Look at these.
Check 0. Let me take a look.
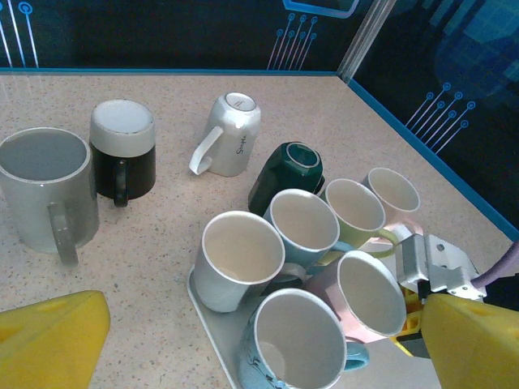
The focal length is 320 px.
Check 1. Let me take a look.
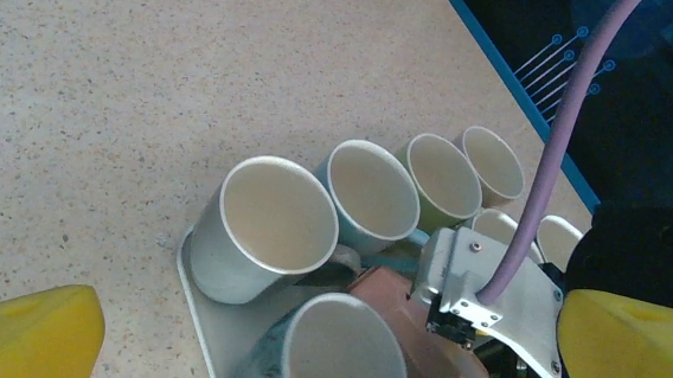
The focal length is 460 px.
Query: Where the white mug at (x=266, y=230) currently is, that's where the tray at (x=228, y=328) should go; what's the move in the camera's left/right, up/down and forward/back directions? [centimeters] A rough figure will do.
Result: right: 3cm, up: 7cm, back: 1cm
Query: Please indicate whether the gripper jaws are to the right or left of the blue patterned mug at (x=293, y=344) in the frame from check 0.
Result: left
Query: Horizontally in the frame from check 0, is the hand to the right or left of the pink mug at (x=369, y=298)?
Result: left
